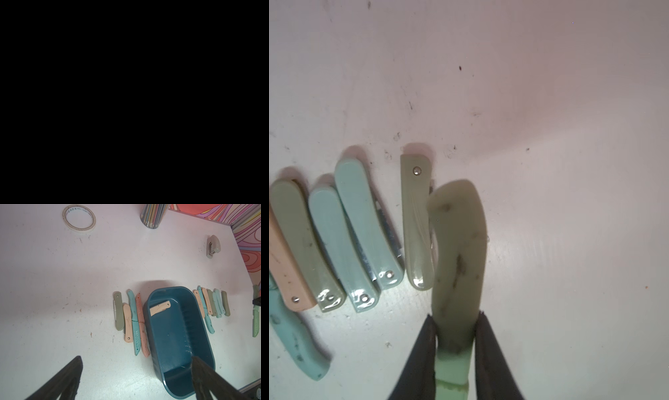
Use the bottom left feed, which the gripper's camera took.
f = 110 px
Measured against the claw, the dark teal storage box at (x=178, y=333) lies right.
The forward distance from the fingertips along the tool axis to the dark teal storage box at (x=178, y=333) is 20 centimetres.
